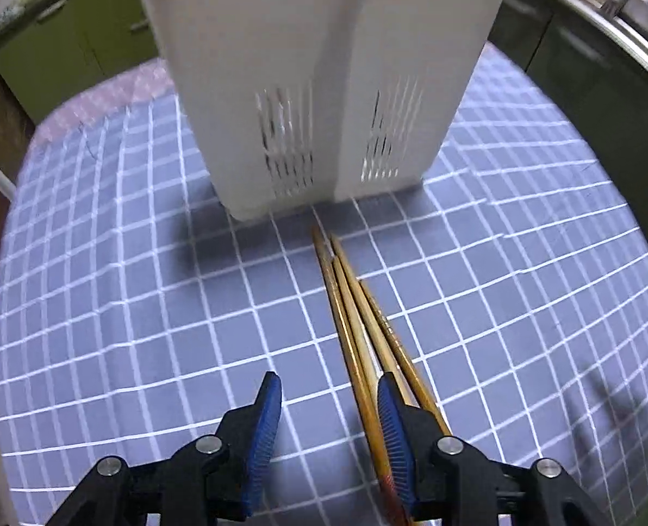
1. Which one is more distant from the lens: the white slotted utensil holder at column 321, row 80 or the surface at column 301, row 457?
the surface at column 301, row 457
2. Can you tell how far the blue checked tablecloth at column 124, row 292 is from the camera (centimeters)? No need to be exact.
19 centimeters
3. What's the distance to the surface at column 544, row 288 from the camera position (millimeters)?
193 millimeters
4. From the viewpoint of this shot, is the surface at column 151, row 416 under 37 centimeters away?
yes
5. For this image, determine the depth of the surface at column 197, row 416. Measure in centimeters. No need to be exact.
16 centimeters
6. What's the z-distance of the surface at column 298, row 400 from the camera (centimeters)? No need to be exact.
16 centimeters
